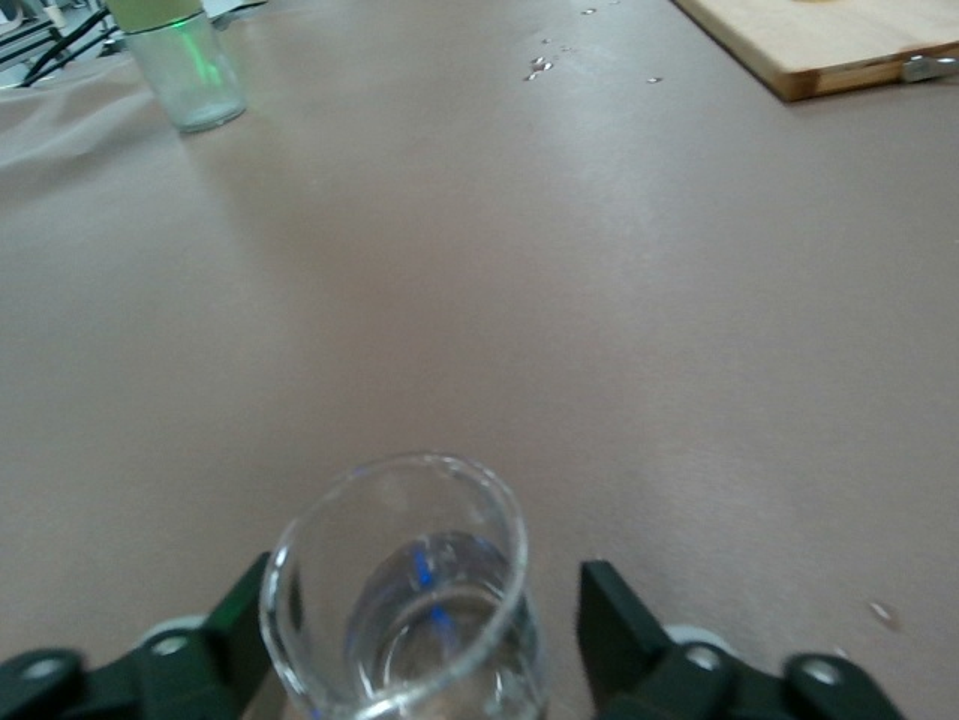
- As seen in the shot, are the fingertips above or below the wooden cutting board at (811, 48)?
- Below.
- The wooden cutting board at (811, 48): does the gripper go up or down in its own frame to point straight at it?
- Up.
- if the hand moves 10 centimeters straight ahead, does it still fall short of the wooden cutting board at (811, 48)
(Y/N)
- Y.
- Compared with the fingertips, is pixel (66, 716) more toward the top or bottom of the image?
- Bottom.
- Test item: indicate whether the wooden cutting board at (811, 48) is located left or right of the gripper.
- Right.
